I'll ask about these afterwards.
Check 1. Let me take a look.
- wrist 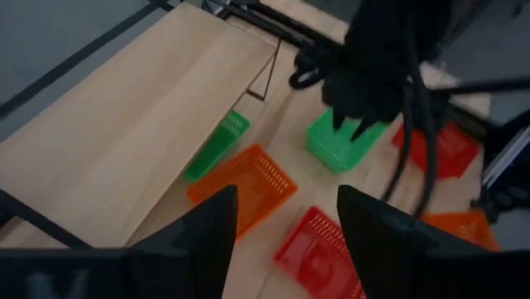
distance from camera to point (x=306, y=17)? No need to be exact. 30 inches
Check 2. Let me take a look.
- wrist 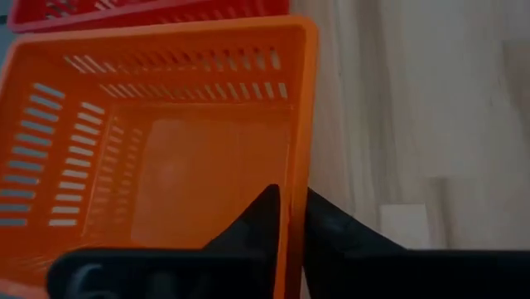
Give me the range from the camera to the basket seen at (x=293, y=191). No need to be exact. 3 inches
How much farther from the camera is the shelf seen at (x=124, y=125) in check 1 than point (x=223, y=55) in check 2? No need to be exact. 9 inches
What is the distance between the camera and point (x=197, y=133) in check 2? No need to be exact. 7 inches
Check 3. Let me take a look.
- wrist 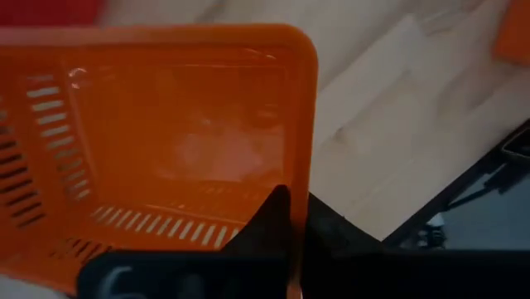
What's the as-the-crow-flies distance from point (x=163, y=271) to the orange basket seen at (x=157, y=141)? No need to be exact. 7 inches
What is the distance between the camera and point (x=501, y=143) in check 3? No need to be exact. 13 inches
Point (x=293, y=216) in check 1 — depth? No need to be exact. 19 inches
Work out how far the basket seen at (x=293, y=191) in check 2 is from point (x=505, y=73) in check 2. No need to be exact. 12 inches
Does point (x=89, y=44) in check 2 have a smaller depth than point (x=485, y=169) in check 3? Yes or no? yes
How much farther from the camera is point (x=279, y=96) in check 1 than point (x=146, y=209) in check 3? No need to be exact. 16 inches
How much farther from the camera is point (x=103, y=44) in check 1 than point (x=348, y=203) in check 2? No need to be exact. 54 inches
